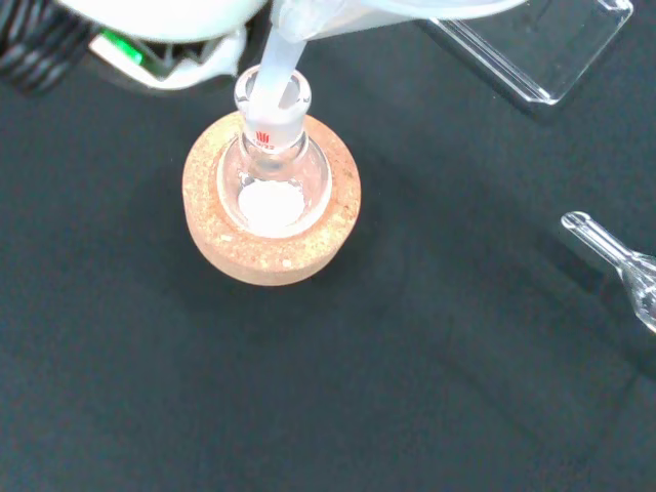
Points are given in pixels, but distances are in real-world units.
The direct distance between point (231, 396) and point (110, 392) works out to 5.1 cm.
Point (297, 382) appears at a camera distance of 28.4 cm.
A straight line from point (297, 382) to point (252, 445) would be 3.3 cm long.
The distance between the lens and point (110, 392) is 26.7 cm.
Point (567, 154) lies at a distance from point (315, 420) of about 20.0 cm.
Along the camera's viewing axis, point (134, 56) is 31.2 cm out.
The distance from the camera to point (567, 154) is 34.8 cm.
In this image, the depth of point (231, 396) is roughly 27.6 cm.
